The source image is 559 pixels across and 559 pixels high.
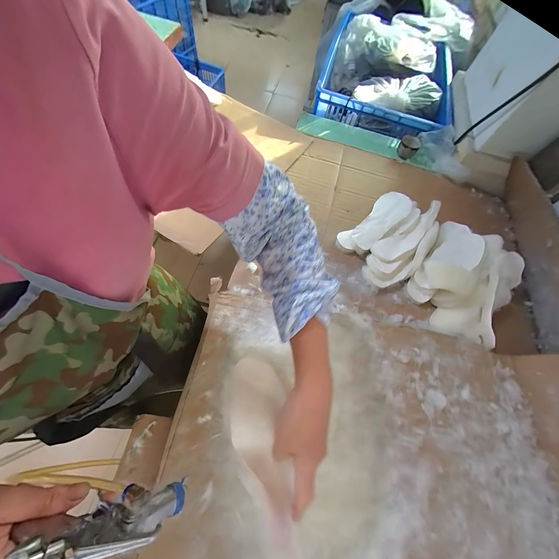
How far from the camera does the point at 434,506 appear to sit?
0.353 metres

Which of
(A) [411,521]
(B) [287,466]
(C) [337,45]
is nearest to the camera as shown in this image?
(B) [287,466]

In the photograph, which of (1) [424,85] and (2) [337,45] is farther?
(2) [337,45]

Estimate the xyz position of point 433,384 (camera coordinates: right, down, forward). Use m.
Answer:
(0.277, 0.189, 0.428)

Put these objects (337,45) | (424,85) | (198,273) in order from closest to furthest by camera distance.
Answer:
(424,85)
(337,45)
(198,273)

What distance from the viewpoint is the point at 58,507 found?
0.214 metres

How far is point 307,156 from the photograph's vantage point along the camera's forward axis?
0.754 metres

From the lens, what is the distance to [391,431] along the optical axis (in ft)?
1.306

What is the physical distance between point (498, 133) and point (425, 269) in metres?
0.482

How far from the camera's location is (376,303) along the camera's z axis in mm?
549

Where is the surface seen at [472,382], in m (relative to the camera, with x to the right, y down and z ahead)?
(0.359, 0.191, 0.442)

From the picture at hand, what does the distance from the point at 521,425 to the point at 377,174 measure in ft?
2.261

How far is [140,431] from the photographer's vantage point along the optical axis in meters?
0.400

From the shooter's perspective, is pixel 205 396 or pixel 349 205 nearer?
pixel 205 396

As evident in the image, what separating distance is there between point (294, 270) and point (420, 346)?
1.138 ft

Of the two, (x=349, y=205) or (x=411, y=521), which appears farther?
(x=349, y=205)

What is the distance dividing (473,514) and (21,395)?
583 mm

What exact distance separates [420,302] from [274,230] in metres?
0.457

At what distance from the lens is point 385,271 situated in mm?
559

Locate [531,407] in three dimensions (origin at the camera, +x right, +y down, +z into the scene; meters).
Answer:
(0.474, 0.241, 0.447)

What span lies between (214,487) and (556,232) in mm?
879

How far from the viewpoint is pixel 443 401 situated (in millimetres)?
412

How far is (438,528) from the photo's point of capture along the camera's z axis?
34.3cm
